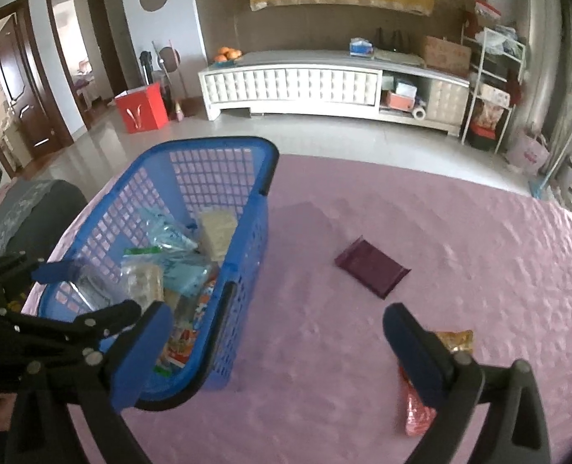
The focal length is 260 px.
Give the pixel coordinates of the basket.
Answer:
(252, 240)

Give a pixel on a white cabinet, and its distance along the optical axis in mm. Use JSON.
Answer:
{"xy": [297, 82], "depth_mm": 1315}

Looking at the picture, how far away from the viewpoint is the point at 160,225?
246 mm

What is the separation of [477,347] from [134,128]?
7.251 ft

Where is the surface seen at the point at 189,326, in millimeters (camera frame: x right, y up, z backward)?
(-103, -102, -246)

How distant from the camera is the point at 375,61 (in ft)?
3.694

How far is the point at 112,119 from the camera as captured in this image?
208.4 centimetres

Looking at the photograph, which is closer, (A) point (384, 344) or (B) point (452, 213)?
(A) point (384, 344)

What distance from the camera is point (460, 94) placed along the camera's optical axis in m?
1.093

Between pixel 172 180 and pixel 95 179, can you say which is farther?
pixel 95 179

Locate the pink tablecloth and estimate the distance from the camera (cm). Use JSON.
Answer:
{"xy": [359, 426], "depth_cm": 17.5}

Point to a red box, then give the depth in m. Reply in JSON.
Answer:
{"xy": [144, 109], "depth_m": 1.480}

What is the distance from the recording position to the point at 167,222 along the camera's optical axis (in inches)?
9.99

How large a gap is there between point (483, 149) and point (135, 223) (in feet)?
6.070

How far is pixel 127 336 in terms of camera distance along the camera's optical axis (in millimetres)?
72

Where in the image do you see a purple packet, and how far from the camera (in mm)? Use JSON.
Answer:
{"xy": [372, 266], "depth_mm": 287}

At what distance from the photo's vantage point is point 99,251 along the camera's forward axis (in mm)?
212

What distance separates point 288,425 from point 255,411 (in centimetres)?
3.4

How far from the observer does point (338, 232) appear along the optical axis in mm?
327

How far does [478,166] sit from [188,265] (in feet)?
5.155

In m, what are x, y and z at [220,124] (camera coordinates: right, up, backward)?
(-0.429, 0.717, -1.539)

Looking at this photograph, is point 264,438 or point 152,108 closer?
point 264,438
